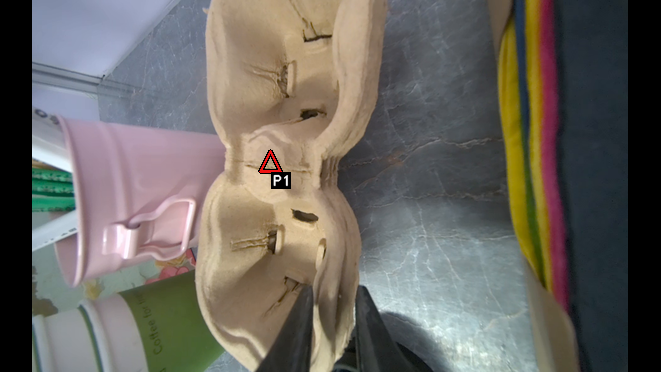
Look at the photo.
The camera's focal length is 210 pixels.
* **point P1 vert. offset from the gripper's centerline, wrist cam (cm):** up 4.6
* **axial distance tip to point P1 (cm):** 4.1
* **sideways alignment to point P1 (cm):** left 3.2
